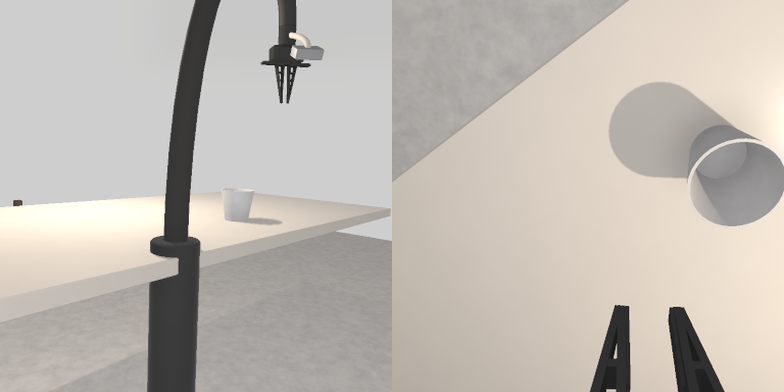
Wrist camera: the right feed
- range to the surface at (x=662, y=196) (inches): 17
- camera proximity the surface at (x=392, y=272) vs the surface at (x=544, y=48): surface at (x=392, y=272)
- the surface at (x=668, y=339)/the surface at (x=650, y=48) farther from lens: surface at (x=668, y=339)
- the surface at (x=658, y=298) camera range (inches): 20
